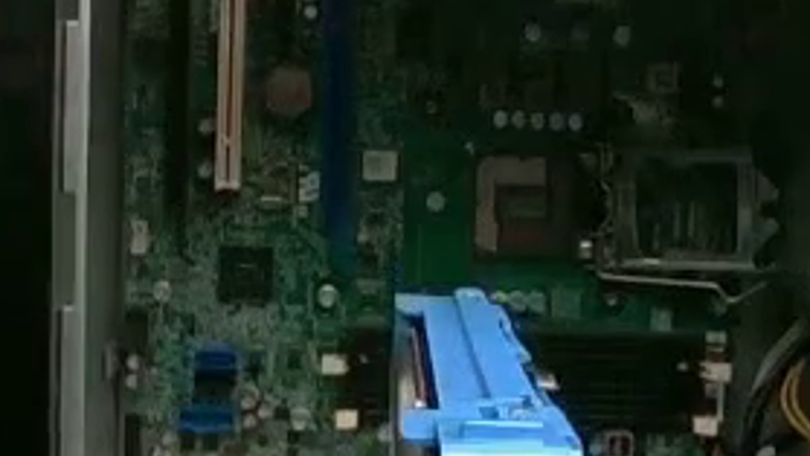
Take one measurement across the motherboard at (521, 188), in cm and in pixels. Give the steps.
Actual size: about 25.1 cm
Endpoints: (127, 186), (771, 190)
Apparent size = sqrt((771 - 127)^2 + (190 - 186)^2) = 644 px
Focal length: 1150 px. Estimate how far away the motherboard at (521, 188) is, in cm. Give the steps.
Depth = focal length * actual size / apparent size = 1150 * 25.1 / 644 = 44.8 cm
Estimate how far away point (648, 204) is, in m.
0.460
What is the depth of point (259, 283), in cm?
45.8
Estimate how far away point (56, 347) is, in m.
0.305
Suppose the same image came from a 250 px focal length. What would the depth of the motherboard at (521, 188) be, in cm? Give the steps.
Depth = focal length * actual size / apparent size = 250 * 25.1 / 644 = 9.7 cm
